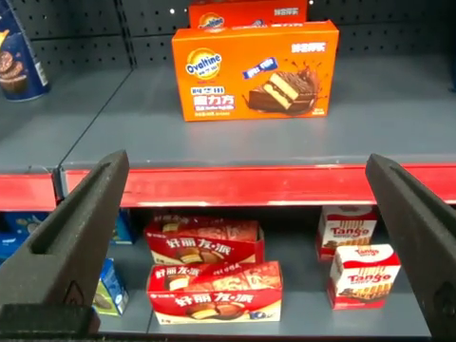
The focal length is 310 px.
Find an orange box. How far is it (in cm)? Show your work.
Position in the image: (255, 70)
Endpoints: (177, 76), (333, 68)
Span in pixels = √((333 - 177)² + (76 - 68)²) = 156 px
True span ≈ 17.6 cm
Depth = focal length × true span / span in pixels = 310 × 17.6 / 156 = 35.0 cm
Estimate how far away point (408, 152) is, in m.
0.31
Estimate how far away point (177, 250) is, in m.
0.66
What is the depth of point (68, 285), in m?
0.07
